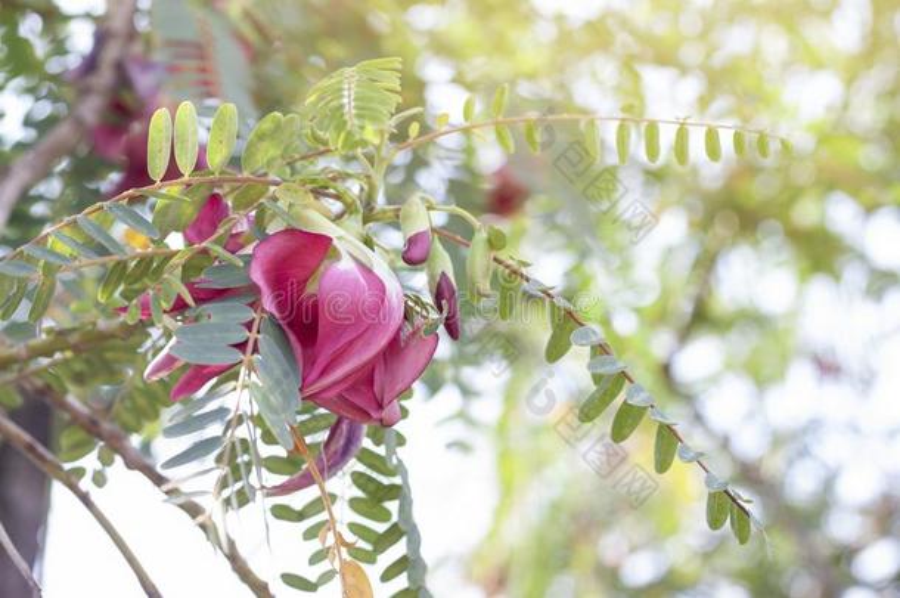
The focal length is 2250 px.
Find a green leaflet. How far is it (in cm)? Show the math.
Pixel: (205, 353)
Opposite edges: (171, 349), (242, 358)
Span in pixels = sqrt((242 - 171)^2 + (358 - 349)^2) = 72 px
Real span: about 2.9 cm
Distance from the camera = focal length * real span / span in pixels = 2250 * 2.9 / 72 = 90.6 cm
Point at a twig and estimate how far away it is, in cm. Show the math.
Pixel: (322, 493)
Opposite edges: (294, 427), (343, 583)
Span in pixels = sqrt((343 - 294)^2 + (583 - 427)^2) = 164 px
Real span: about 7.1 cm
Distance from the camera = focal length * real span / span in pixels = 2250 * 7.1 / 164 = 97.4 cm
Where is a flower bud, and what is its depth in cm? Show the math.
Pixel: (443, 287)
Opposite edges: (434, 241), (455, 340)
Span in pixels = sqrt((455 - 434)^2 + (340 - 241)^2) = 101 px
Real span: about 4.4 cm
Distance from the camera = focal length * real span / span in pixels = 2250 * 4.4 / 101 = 98.0 cm
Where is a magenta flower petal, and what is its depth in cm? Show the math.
Pixel: (326, 458)
Opposite edges: (267, 495), (362, 425)
Span in pixels = sqrt((362 - 267)^2 + (495 - 425)^2) = 118 px
Real span: about 5.3 cm
Distance from the camera = focal length * real span / span in pixels = 2250 * 5.3 / 118 = 101.1 cm
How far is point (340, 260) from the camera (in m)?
0.955
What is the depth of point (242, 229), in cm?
100.0
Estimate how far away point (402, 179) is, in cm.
149.7
